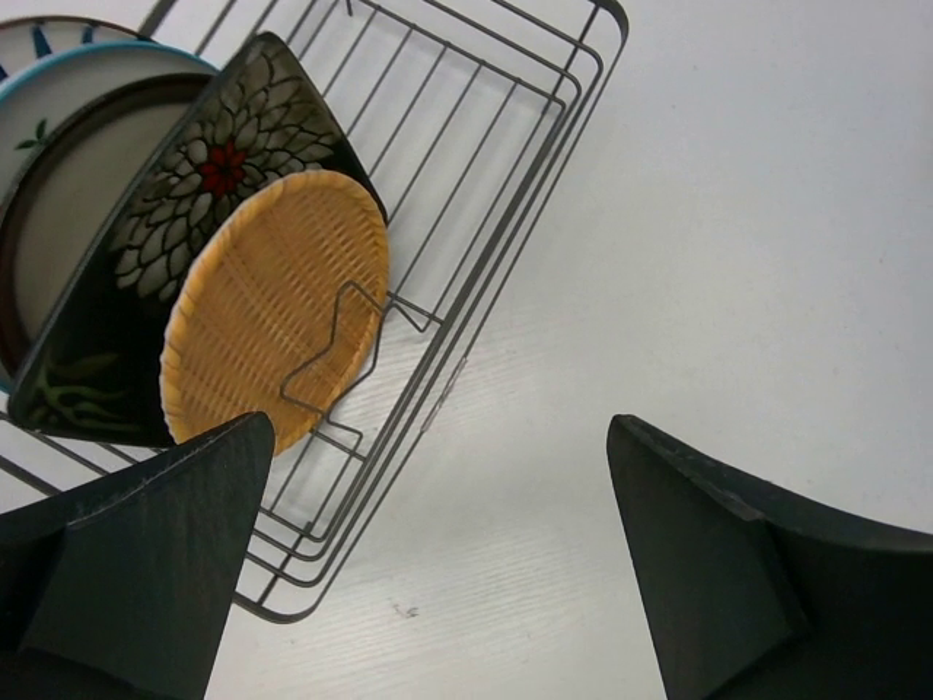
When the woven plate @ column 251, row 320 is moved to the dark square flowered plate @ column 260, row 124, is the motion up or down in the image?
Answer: Up
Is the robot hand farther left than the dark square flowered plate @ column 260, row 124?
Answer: No
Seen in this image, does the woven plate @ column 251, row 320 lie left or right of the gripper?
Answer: Left
